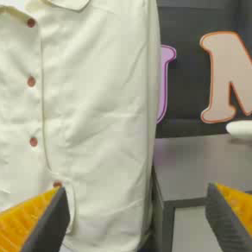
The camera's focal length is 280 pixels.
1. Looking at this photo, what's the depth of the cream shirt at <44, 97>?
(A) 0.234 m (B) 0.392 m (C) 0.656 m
(B)
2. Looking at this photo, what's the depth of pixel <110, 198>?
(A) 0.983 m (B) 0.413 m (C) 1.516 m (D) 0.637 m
(B)
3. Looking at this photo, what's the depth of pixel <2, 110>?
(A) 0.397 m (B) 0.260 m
(A)
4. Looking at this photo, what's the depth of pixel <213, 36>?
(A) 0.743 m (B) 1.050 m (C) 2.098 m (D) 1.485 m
(A)
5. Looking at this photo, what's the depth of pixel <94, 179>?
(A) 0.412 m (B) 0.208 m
(A)
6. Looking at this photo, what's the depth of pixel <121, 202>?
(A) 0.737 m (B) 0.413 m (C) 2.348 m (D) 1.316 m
(B)
